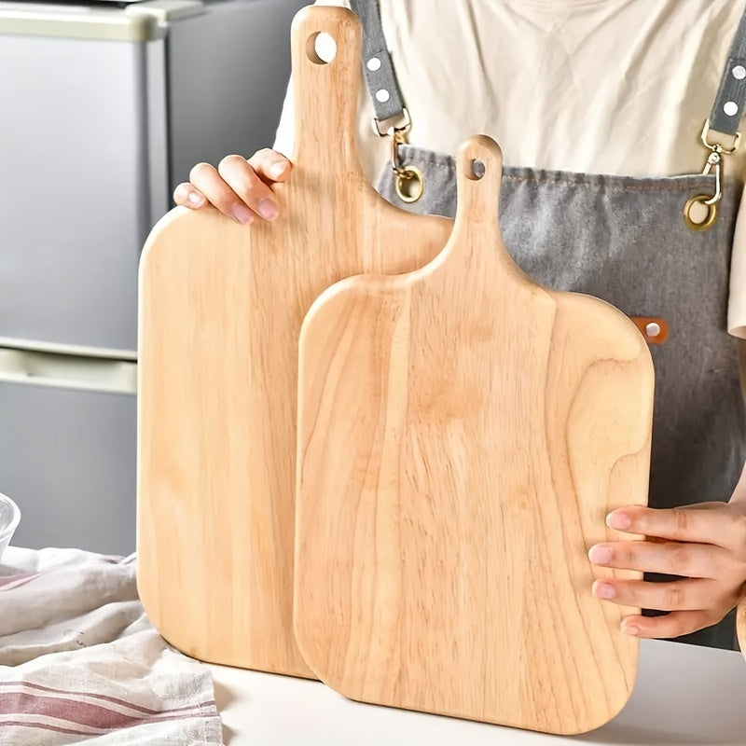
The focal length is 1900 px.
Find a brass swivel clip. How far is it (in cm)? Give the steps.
Position in the image: (704, 201)
Endpoints: (697, 229), (709, 119)
Span in pixels = √((709 - 697)² + (229 - 119)²) = 111 px
Actual span ≈ 7.2 cm
Depth = focal length · actual span / span in pixels = 1900 · 7.2 / 111 = 123.2 cm
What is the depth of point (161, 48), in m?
1.404
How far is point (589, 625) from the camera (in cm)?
100.8
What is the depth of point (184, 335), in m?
1.064
